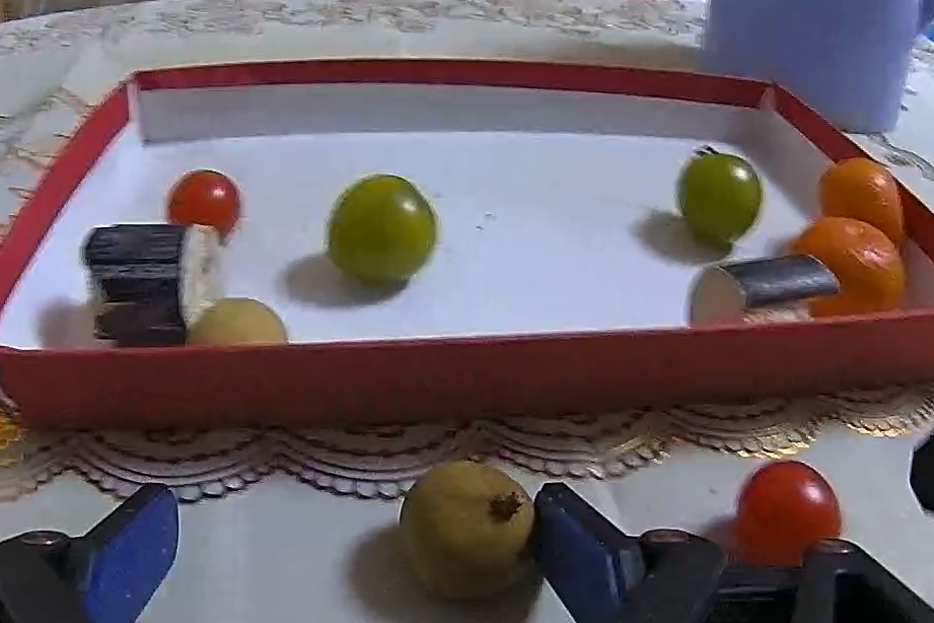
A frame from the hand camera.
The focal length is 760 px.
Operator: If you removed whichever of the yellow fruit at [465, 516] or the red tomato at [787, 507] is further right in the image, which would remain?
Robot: The yellow fruit.
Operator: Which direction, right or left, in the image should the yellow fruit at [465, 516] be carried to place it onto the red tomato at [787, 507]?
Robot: Right.
